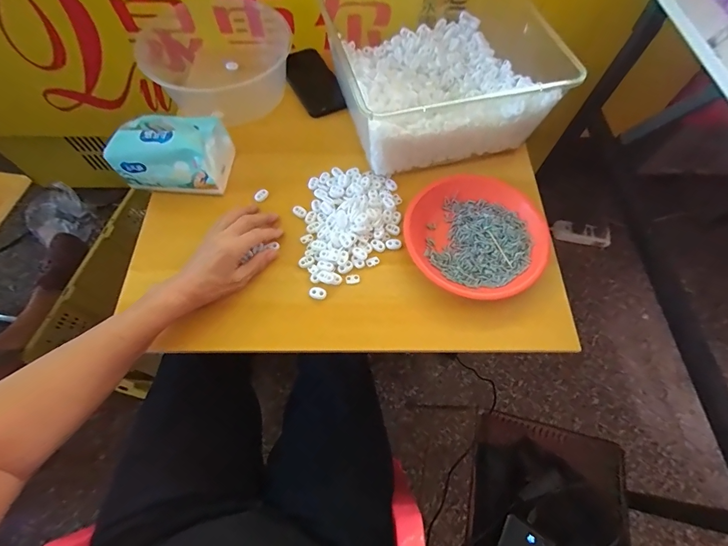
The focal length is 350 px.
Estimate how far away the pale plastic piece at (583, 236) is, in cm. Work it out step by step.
Endpoints: (550, 229), (610, 237)
True size ≈ 19.4 cm
Apparent size = sqrt((610 - 550)^2 + (237 - 229)^2) = 61 px
Depth = focal length * true size / apparent size = 350 * 19.4 / 61 = 111.3 cm
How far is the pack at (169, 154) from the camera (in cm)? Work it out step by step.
Endpoints: (104, 147), (234, 156)
True size ≈ 19.4 cm
Apparent size = sqrt((234 - 104)^2 + (156 - 147)^2) = 130 px
Depth = focal length * true size / apparent size = 350 * 19.4 / 130 = 52.2 cm
